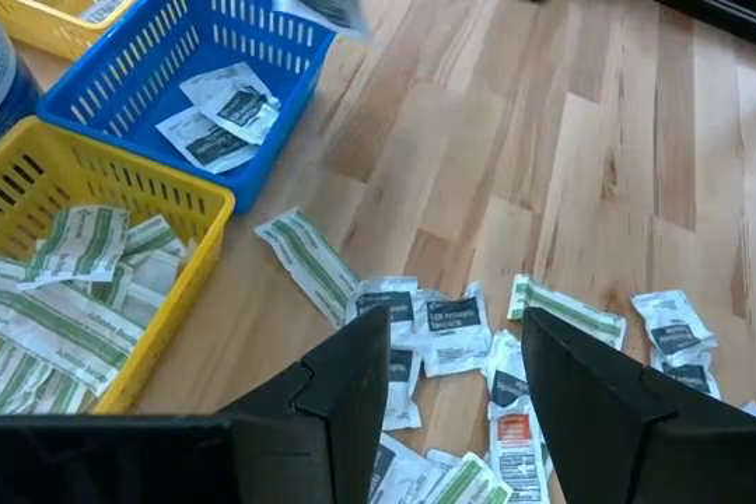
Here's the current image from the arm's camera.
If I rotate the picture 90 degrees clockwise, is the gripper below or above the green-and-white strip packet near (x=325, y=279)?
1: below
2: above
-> 1: below
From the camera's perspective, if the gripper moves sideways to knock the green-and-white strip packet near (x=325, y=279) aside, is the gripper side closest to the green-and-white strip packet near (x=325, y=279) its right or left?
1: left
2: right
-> 1: left
